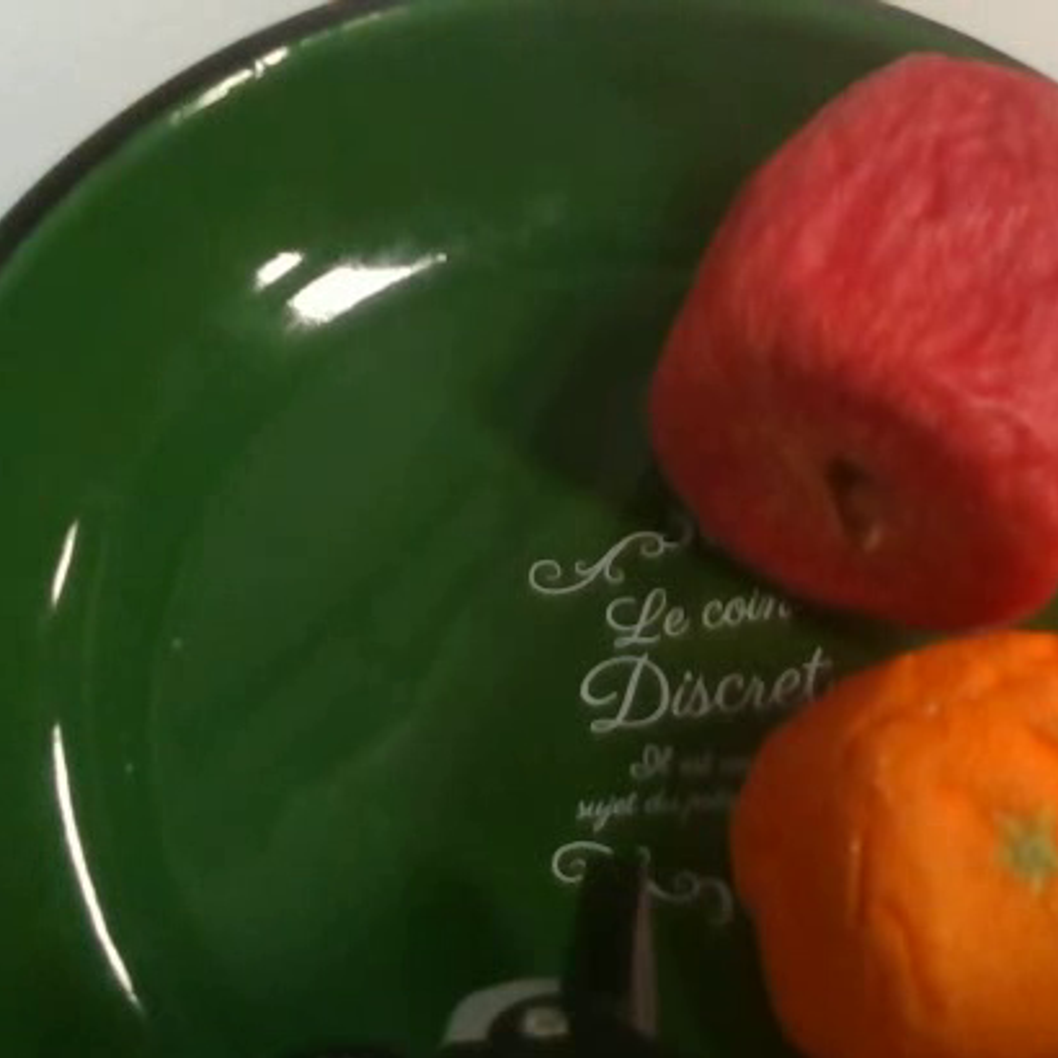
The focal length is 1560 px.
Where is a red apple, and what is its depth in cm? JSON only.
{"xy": [925, 329], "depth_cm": 19.5}
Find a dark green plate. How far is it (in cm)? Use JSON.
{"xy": [282, 548], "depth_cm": 23.6}
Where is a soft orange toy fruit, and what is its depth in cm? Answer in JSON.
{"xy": [971, 839], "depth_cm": 19.0}
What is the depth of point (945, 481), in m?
0.201
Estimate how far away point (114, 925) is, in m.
0.213
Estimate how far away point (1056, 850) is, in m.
0.192
